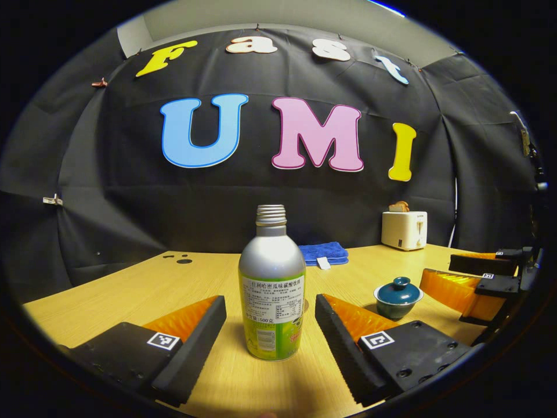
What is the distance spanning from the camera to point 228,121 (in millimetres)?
515

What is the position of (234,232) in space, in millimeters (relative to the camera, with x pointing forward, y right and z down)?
(608, -147, 90)

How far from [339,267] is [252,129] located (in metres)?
0.541

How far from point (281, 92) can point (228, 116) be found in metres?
0.213

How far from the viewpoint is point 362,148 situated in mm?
605

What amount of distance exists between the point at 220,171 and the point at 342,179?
0.407 meters

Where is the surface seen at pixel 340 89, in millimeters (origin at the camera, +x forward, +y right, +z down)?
(555, 249, -533)

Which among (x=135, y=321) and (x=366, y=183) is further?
(x=366, y=183)

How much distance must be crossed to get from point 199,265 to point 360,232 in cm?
59.8

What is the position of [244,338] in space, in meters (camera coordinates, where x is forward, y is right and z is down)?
(0.186, -0.042, 0.195)

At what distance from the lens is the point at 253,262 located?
0.475ft

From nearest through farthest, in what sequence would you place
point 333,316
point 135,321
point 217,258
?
point 333,316
point 135,321
point 217,258

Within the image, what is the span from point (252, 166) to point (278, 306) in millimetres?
493

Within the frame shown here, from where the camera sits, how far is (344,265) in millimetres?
496

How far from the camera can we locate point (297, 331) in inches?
5.91

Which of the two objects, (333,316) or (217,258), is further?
(217,258)

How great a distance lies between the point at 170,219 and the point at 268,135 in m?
0.459

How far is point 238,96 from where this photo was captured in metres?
0.512

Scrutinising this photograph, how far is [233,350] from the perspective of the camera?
159mm

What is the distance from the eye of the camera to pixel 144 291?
28.7 cm

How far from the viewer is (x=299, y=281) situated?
148mm

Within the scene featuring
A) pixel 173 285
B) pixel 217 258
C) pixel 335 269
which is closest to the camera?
pixel 173 285
